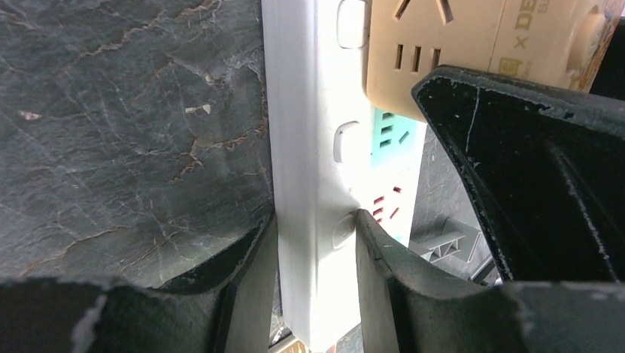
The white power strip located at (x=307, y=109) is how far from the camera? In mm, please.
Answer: The camera is 111 millimeters from the white power strip located at (x=307, y=109).
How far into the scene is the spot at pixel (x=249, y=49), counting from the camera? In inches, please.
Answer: About 4.6 inches.
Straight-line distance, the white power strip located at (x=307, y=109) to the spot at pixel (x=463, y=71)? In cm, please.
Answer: Just about 4.9 centimeters.
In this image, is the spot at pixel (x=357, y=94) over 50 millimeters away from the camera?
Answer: yep
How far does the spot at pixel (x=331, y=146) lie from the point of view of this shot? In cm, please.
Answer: I'd estimate 11.9 centimeters.
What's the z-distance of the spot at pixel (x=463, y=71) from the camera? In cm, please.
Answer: Roughly 8.4 centimeters.
